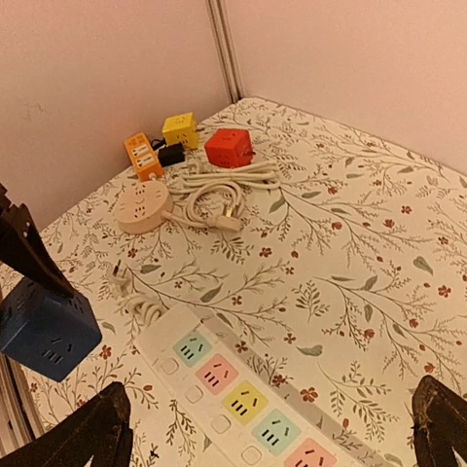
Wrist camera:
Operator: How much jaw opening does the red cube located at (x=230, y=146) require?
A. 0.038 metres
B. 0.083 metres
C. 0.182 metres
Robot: B
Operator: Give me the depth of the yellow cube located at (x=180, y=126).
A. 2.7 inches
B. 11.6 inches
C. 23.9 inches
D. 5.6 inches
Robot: C
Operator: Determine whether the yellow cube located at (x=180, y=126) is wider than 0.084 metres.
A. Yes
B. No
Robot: B
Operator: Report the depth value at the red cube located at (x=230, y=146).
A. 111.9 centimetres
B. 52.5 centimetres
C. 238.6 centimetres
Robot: B
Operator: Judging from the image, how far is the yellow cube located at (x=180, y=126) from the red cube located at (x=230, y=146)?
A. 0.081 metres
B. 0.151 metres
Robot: B
